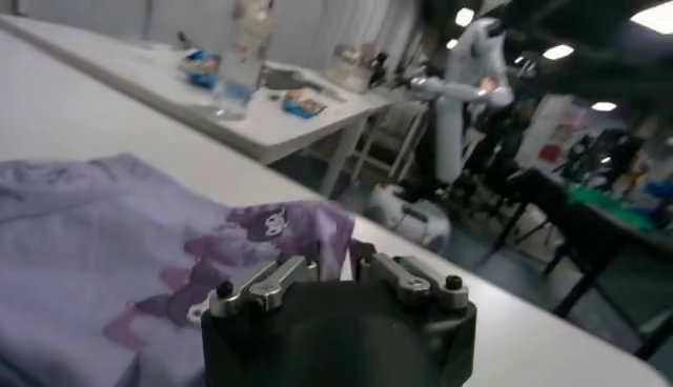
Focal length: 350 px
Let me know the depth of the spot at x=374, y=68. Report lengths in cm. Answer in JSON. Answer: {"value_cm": 216}
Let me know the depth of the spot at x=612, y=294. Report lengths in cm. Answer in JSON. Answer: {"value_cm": 212}
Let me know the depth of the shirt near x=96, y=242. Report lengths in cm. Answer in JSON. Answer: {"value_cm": 27}
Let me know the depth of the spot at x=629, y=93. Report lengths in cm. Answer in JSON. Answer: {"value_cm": 508}
